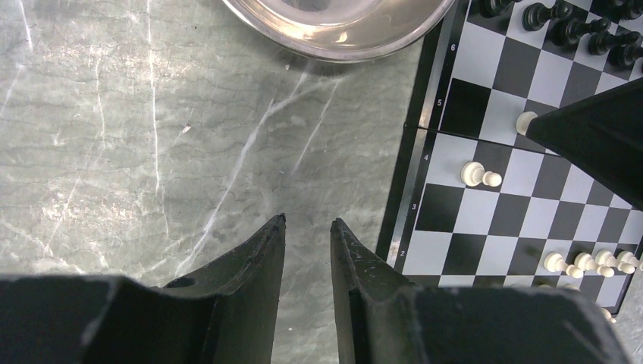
Would a hand coming straight in from the left edge of the frame pass the small cream pawn seen at column 585, row 263's horizontal position before reaching the white pawn seen at column 474, row 174's?
no
Would pushing the white pawn seen at column 474, row 174 toward the small cream pawn seen at column 585, row 263 send it rightward in this image?
yes
Scanning this photo from bottom to top, which do you reach first, the white pawn seen at column 474, row 174 or the small cream pawn seen at column 585, row 263?
the small cream pawn
